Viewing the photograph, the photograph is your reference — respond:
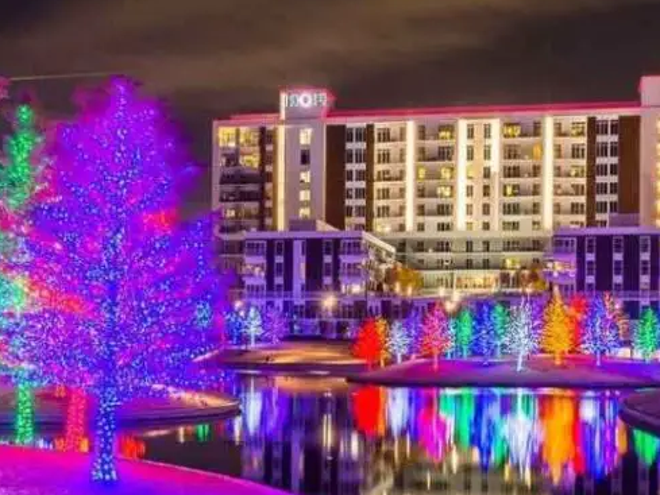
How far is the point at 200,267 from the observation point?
25304mm

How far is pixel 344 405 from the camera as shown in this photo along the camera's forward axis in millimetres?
55325

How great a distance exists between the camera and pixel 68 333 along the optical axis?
23.5 m

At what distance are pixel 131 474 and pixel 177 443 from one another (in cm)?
1265

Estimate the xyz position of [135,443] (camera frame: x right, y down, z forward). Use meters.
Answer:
(-5.96, 6.01, 35.86)

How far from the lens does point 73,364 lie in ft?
77.0

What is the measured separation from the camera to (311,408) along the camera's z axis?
5339 cm

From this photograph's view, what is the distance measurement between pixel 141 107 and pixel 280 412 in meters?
28.2

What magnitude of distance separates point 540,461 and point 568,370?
46684mm

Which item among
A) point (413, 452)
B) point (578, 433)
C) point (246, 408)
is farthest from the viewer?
point (246, 408)

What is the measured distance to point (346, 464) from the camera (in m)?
31.9

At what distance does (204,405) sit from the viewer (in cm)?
4754

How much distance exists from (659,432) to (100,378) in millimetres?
25052

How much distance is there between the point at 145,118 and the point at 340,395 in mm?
40302

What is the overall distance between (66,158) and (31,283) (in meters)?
2.75

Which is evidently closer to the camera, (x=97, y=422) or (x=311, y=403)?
(x=97, y=422)

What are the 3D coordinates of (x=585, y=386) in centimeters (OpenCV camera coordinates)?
(1569, 857, 7224)

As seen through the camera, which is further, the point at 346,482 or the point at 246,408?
the point at 246,408

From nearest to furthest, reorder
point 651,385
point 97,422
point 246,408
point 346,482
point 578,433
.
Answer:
point 97,422
point 346,482
point 578,433
point 246,408
point 651,385

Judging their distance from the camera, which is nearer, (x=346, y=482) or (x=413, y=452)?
(x=346, y=482)

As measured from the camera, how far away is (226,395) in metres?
55.6

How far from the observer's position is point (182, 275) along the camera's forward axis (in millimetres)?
24653

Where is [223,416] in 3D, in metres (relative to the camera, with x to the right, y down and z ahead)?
(-4.27, 6.77, 46.93)
